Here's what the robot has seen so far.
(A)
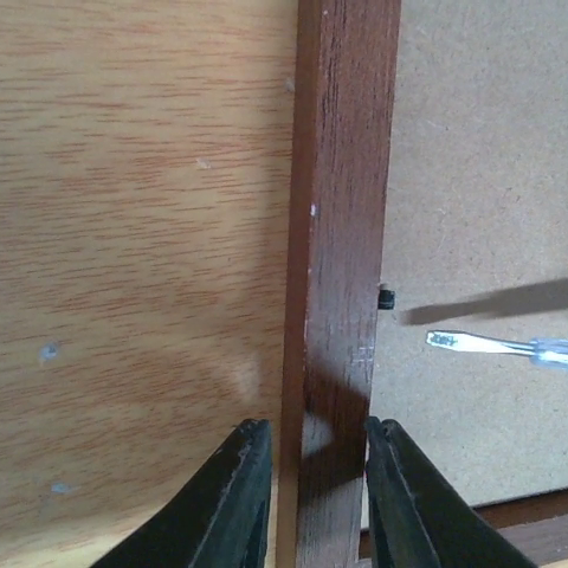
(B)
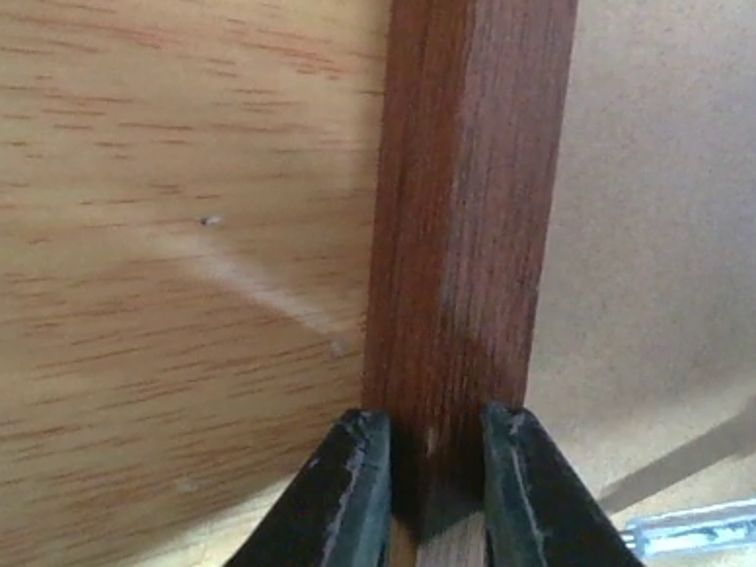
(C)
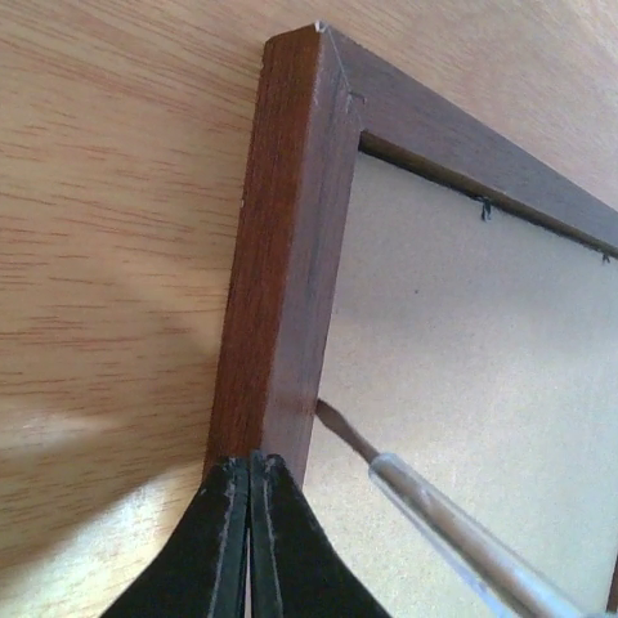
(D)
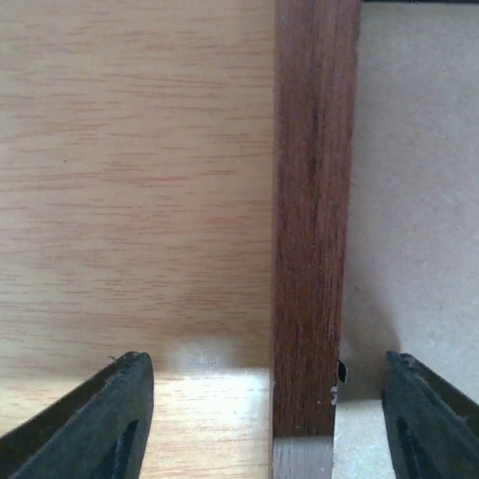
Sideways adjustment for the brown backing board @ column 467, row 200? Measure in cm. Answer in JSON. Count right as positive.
{"right_cm": 4.5}
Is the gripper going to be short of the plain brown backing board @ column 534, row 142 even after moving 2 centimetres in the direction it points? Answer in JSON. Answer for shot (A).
{"estimate": true}
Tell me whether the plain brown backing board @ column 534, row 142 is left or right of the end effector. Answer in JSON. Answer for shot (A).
{"estimate": "right"}
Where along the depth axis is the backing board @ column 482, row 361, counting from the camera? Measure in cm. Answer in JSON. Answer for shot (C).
{"estimate_cm": 16.3}
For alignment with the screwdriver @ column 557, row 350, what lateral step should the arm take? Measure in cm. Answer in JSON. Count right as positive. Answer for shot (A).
{"right_cm": 6.0}
